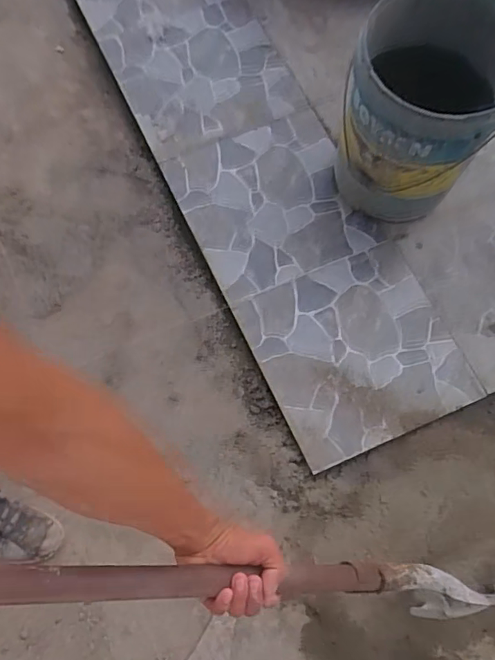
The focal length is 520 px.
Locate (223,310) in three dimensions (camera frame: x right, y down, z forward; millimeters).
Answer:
(-54, -34, 1116)

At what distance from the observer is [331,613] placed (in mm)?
888

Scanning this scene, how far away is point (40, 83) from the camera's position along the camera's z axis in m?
1.39

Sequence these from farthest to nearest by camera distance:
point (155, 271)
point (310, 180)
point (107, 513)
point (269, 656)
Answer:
point (310, 180)
point (155, 271)
point (269, 656)
point (107, 513)

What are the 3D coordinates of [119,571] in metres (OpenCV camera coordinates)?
(-0.119, 0.226, 0.445)

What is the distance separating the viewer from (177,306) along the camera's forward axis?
1128 mm

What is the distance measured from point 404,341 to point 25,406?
94.5cm

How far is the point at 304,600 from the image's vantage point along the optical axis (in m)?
0.90

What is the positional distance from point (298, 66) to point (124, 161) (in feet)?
1.78

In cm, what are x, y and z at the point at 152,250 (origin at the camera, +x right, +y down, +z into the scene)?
(-21.5, -16.7, 117.6)

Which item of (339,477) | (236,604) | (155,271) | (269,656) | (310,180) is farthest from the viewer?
(310,180)

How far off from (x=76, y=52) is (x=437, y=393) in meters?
1.27

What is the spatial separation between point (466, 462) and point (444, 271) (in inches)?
16.66

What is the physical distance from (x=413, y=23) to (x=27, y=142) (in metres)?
0.90

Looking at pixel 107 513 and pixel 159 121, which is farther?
pixel 159 121

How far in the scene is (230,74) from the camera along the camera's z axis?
57.31 inches

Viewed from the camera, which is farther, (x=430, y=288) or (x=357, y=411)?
(x=430, y=288)

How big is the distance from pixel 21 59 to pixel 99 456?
4.764 ft

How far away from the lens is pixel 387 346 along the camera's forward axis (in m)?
1.10

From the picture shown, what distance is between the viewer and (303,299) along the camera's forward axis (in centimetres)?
113.1

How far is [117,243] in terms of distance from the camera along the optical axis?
1183 mm

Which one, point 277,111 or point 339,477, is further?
point 277,111

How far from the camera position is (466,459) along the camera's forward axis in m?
1.04
